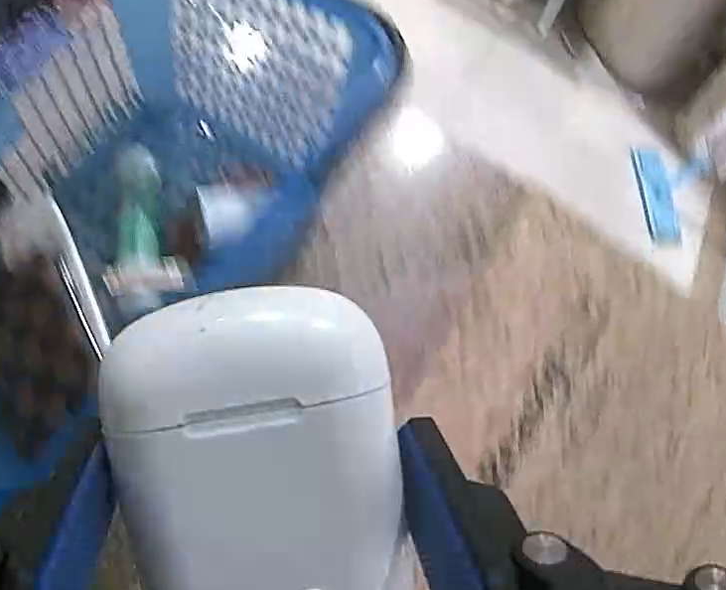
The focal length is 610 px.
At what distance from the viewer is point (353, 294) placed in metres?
0.379

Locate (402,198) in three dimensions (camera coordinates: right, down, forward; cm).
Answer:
(2.7, -6.5, 40.9)

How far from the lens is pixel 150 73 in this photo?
0.357m

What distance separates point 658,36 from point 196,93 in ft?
4.591

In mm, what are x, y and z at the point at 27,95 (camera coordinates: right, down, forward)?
(-181, -110, 286)

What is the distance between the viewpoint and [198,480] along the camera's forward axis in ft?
0.310

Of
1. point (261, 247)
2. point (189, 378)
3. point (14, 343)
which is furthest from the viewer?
point (14, 343)

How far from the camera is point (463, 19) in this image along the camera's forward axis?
4.907 feet

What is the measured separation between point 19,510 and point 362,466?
0.186ft

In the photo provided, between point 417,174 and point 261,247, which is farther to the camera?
point 417,174

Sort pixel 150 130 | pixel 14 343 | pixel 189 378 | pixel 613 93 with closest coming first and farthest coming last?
1. pixel 189 378
2. pixel 14 343
3. pixel 150 130
4. pixel 613 93

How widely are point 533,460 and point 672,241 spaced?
1.202 m

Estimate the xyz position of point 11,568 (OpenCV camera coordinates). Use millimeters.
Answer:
(-46, 38, 67)

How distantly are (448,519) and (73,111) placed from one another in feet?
1.102

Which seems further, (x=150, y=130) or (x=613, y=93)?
(x=613, y=93)

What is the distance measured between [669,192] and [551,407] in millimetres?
1242

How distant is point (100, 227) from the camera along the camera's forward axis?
1.164ft

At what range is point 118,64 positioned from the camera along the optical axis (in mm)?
336

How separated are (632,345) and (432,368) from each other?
0.151m

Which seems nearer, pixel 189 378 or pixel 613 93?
pixel 189 378

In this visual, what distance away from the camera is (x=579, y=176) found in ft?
4.471

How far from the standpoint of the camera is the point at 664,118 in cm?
149.5

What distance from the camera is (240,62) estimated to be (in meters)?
0.325
